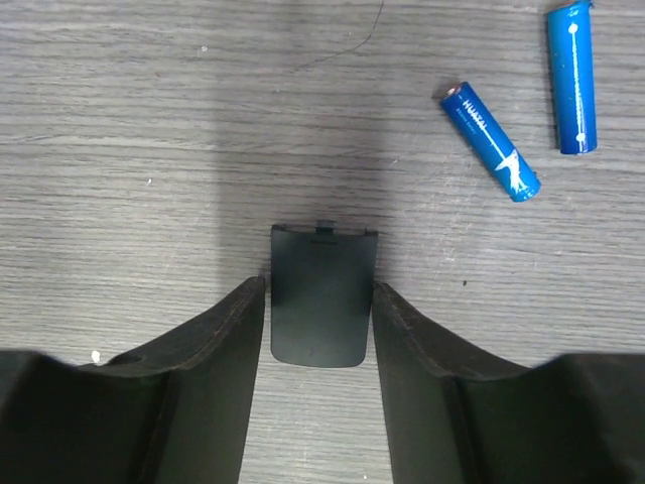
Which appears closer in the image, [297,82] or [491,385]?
[491,385]

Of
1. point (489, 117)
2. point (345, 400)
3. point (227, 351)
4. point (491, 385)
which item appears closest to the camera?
point (491, 385)

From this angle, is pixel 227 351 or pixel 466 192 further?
pixel 466 192

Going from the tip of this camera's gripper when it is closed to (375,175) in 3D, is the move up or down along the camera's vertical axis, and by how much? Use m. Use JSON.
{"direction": "up", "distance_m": 0.040}

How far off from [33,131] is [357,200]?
11.5 cm

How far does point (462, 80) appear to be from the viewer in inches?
4.85

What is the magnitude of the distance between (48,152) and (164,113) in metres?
0.046

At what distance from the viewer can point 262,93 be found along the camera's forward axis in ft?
0.418

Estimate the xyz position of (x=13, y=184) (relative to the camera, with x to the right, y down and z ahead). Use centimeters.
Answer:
(-11.3, -2.1, 14.2)

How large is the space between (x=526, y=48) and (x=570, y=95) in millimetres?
19

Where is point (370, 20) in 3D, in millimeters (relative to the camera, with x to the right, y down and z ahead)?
(14, -67, 119)

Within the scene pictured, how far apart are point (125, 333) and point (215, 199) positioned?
72 millimetres

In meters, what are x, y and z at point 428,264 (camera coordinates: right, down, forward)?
(0.039, 0.008, 0.145)

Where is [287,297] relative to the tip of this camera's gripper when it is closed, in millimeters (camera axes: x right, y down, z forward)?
(-11, 3, -4)

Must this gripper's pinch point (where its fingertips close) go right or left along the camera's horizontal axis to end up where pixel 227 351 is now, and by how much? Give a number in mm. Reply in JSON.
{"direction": "left", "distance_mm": 20}

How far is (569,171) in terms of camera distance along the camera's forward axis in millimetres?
131

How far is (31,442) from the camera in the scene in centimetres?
3.6

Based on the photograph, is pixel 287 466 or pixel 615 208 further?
pixel 287 466

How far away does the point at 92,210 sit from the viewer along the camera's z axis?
0.144m

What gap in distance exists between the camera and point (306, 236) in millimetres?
138

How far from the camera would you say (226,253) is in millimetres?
148

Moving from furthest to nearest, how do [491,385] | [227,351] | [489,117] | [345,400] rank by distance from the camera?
[345,400], [489,117], [227,351], [491,385]

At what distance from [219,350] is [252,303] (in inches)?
1.46

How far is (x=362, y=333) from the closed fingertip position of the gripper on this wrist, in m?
0.024

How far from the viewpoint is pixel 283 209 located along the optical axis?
0.141m

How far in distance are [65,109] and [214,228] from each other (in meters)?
0.063

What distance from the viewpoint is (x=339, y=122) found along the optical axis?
0.129 meters
